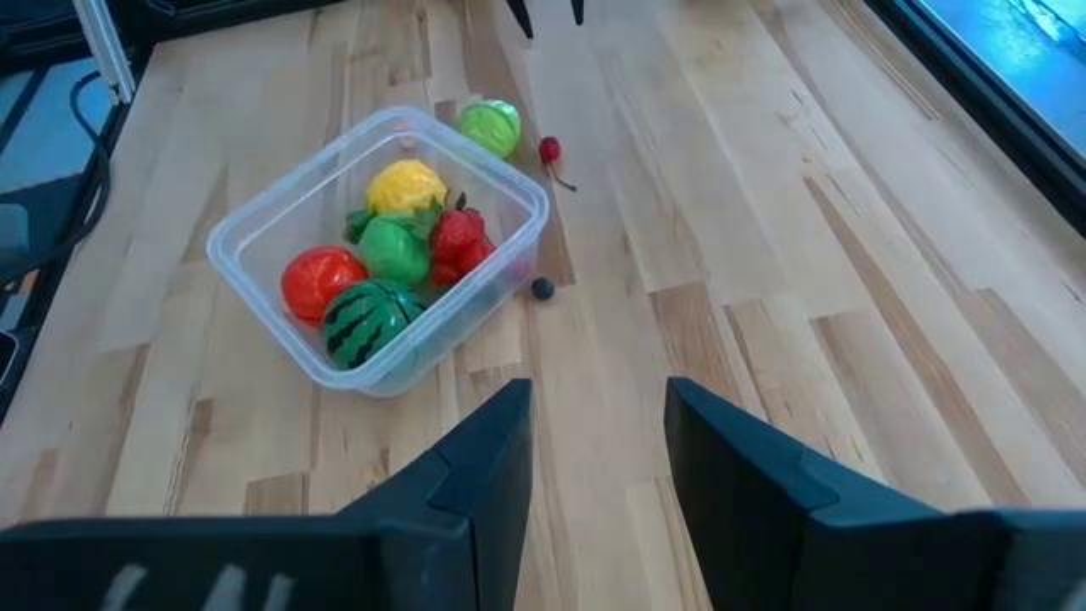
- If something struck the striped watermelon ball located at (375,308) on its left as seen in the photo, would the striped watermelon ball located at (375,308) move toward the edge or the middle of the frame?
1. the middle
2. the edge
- 1
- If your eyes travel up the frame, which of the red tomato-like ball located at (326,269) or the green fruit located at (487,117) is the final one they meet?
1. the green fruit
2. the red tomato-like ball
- 1
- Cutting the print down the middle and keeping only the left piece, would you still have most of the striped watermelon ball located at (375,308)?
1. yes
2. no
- 1
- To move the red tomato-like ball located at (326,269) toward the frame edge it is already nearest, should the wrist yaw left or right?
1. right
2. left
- 1
